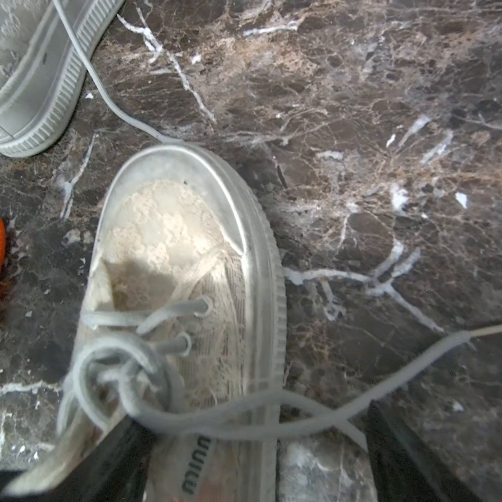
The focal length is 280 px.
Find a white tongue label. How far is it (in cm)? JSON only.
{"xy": [190, 476], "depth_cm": 9.7}
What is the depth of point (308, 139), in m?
0.18
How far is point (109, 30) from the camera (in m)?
0.26
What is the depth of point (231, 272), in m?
0.12
